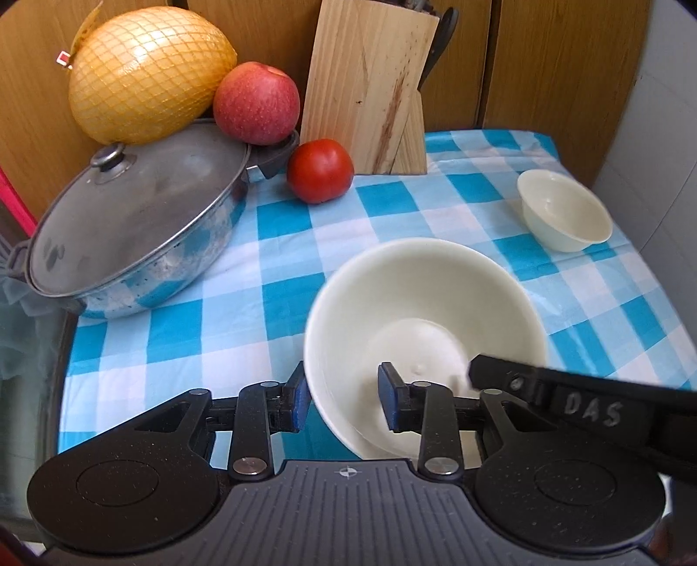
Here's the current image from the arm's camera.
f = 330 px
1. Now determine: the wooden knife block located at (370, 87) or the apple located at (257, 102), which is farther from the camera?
The wooden knife block.
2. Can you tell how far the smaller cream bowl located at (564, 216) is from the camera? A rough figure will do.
About 12 inches.
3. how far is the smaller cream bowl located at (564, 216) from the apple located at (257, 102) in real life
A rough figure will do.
About 13 inches.
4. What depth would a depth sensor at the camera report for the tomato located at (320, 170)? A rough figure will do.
About 12 inches.
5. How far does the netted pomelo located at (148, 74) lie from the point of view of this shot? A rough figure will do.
About 7 inches.
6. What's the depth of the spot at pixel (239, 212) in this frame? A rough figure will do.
About 11 inches.
